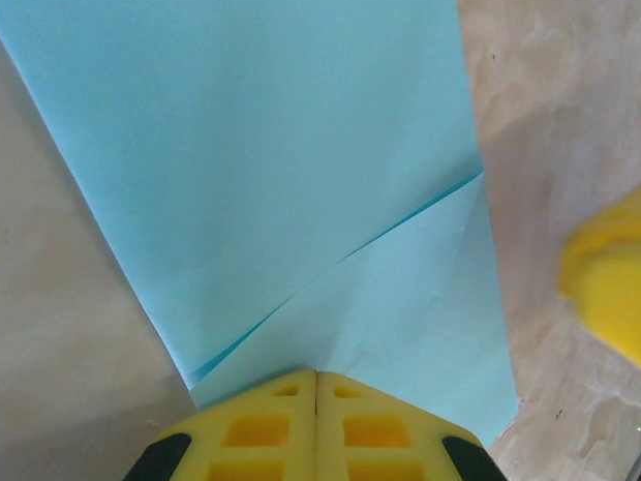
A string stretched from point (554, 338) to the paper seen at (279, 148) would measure 147 millimeters.
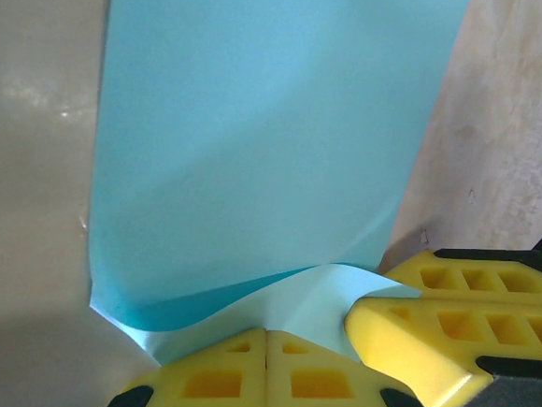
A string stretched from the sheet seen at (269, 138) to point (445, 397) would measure 80 millimeters.
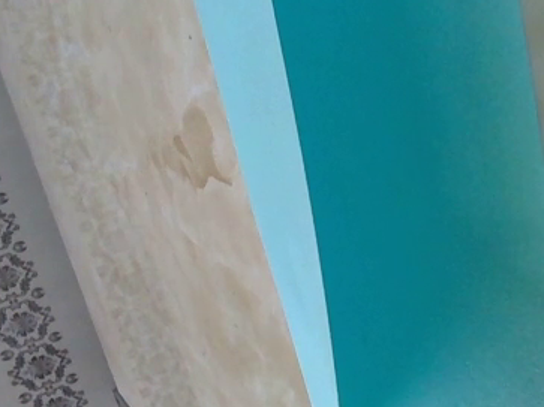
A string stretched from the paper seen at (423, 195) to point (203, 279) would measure 168 millimeters.
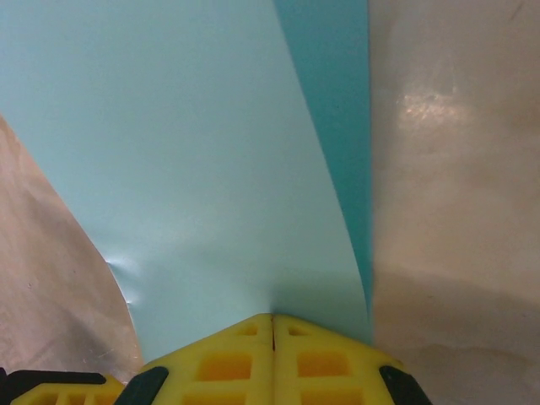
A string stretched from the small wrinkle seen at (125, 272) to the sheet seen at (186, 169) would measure 63 millimeters.
